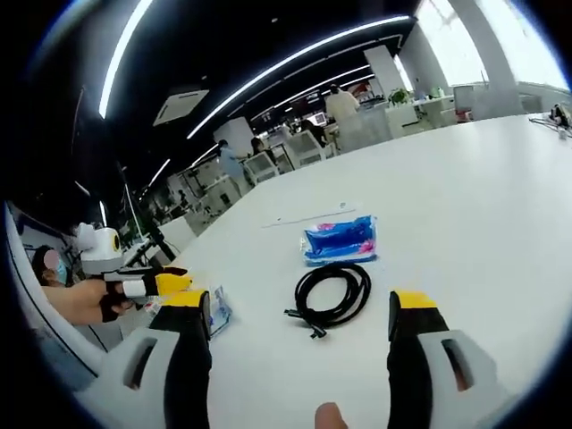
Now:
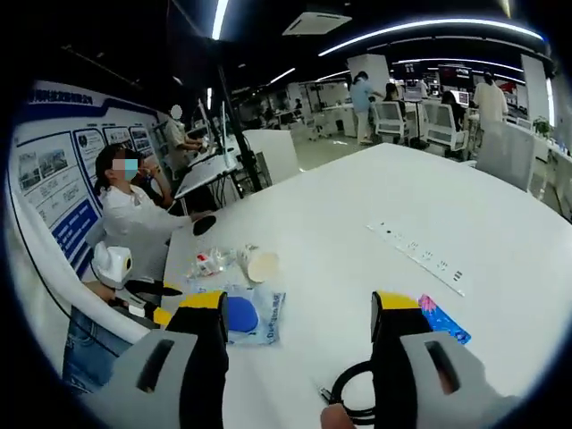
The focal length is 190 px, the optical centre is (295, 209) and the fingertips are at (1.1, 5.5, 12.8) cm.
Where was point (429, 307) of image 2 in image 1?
[329, 227]
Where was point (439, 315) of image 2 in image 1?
[339, 225]
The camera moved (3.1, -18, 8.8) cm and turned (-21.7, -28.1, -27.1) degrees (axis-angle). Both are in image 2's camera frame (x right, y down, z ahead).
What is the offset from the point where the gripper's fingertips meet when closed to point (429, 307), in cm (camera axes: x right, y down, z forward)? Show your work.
Same point in image 1: (329, 227)
Lens distortion: too large to triangulate
Depth ≈ 21.4 cm
Right of the camera ≈ 21.3 cm
Down from the camera ≈ 15.8 cm
From the fingertips = (right, down, depth) - fingertips = (21.3, 15.8, 21.4) - (1.1, 5.5, 12.8) = (20.2, 10.3, 8.6) cm
Between the fingers? no
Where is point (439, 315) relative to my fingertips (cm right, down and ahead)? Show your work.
Same point in image 1: (339, 225)
Lens distortion: too large to triangulate
Depth ≈ 19.5 cm
Right of the camera ≈ 22.5 cm
Down from the camera ≈ 16.8 cm
From the fingertips = (right, down, depth) - fingertips = (22.5, 16.8, 19.5) - (1.1, 5.5, 12.8) = (21.4, 11.3, 6.7) cm
Between the fingers? no
